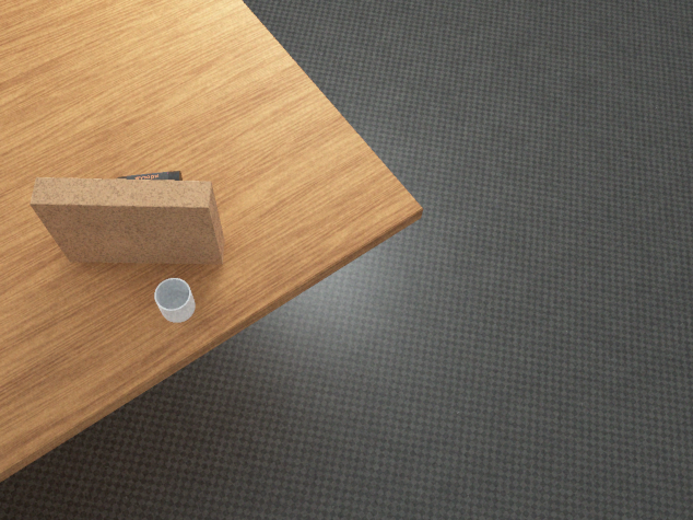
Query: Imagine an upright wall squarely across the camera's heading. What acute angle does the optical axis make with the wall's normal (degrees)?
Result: 63
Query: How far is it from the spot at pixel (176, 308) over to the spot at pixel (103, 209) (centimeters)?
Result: 16.7
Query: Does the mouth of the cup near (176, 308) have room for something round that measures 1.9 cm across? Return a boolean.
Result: True
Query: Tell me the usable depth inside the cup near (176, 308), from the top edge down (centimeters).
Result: 3.7
